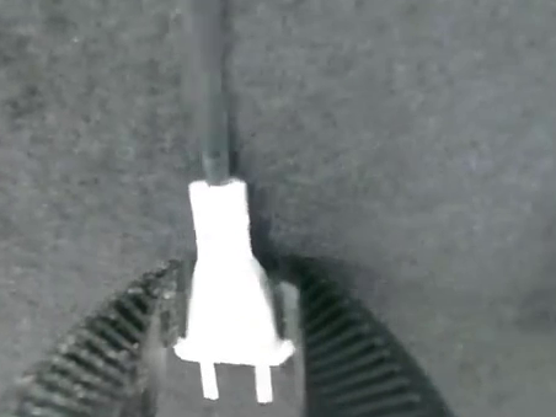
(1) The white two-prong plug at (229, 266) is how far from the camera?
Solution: Somewhere near 10.8 cm.
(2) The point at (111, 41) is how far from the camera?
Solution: Somewhere near 9.2 cm.
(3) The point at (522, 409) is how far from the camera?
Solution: Somewhere near 13.3 cm.
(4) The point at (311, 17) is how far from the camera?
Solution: Somewhere near 8.7 cm.
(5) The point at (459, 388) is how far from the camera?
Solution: Somewhere near 13.1 cm.
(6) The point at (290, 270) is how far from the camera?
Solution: Somewhere near 11.5 cm.
